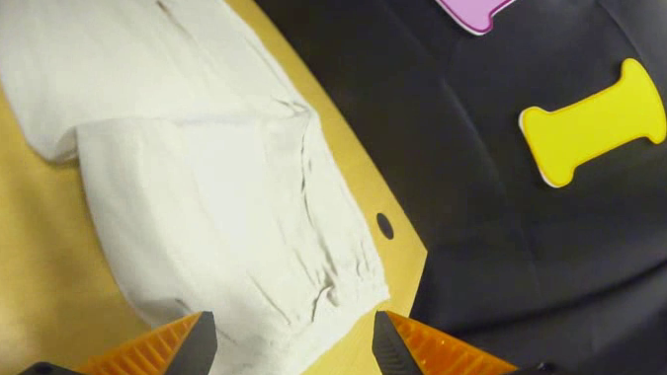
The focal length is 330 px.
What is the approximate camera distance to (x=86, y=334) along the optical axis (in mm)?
124

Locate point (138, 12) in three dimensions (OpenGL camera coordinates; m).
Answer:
(-0.248, 0.265, -0.296)

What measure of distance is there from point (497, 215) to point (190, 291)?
0.574m

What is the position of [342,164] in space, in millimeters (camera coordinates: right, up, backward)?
(16, 45, -547)

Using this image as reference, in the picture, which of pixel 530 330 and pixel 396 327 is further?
pixel 530 330

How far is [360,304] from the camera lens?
0.340 meters

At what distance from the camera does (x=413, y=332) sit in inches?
4.66

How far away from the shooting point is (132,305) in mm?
161

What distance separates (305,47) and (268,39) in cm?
9.3

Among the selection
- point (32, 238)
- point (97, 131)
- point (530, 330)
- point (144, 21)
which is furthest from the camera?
point (530, 330)

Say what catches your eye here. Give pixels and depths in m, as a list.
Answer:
- waist [293, 332]: 0.241 m

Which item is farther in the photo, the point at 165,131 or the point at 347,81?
the point at 347,81

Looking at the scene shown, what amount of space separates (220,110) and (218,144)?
7.7cm

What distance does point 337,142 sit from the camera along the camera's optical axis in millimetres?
577

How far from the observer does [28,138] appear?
138 mm

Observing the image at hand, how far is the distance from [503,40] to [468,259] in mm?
509

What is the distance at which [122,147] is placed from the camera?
18.3 centimetres

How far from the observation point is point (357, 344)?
32.3 cm
